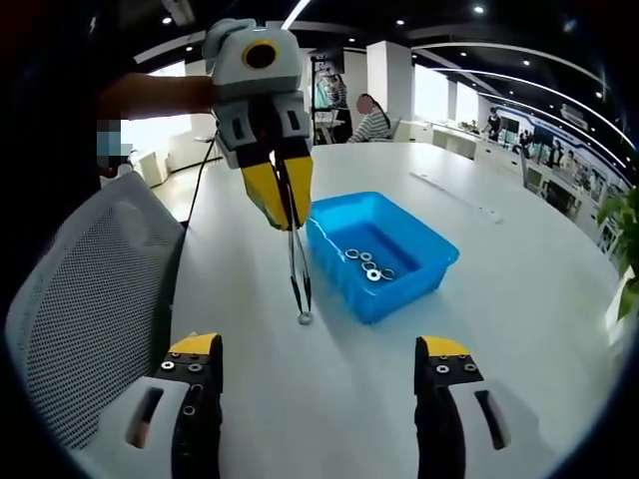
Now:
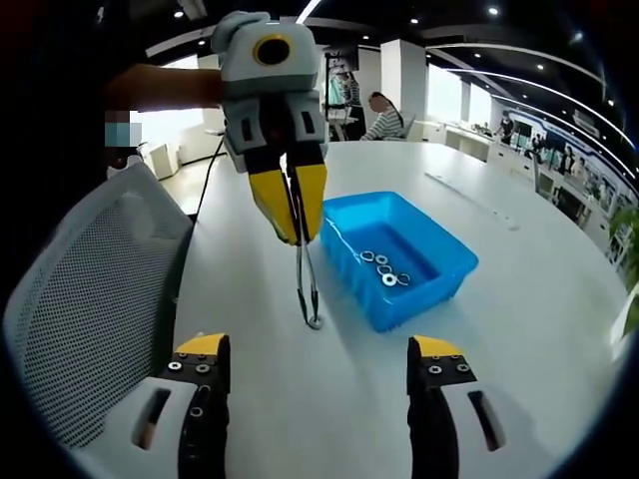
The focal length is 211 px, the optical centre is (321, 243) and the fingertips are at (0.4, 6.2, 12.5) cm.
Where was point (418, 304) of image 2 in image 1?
[402, 297]
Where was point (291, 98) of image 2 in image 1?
[277, 98]
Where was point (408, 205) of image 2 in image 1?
[392, 204]
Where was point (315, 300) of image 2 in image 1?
[307, 289]
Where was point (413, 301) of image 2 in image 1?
[397, 294]
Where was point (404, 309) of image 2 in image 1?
[389, 302]
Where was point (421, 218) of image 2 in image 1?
[404, 216]
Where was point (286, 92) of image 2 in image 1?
[272, 93]
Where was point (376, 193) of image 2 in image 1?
[361, 193]
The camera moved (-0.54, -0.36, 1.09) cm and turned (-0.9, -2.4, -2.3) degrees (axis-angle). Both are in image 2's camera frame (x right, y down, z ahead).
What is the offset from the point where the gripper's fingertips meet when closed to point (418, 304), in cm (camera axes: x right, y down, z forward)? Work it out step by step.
Same point in image 1: (402, 297)
Lens distortion: small
Without the rotation = (402, 297) rotated by (0.9, 2.4, 2.3) degrees = (410, 298)
Parallax in x = 410 - 418 = -8 px, too small to triangulate
Estimated depth ≈ 16.1 cm
Right of the camera ≈ 8.2 cm
Down from the camera ≈ 5.2 cm
From the fingertips = (right, down, depth) - fingertips = (8.2, 5.2, 16.1) - (0.4, 6.2, 12.5) = (7.8, -1.0, 3.6) cm
If I closed now, would that point be between the fingertips? no
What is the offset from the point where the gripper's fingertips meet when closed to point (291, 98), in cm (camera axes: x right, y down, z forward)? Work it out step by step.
Same point in image 1: (277, 98)
Lens distortion: too large to triangulate
Estimated depth ≈ 14.1 cm
Right of the camera ≈ -2.5 cm
Down from the camera ≈ -11.9 cm
From the fingertips = (right, down, depth) - fingertips = (-2.5, -11.9, 14.1) - (0.4, 6.2, 12.5) = (-2.9, -18.1, 1.6) cm
If I closed now, would that point be between the fingertips? no
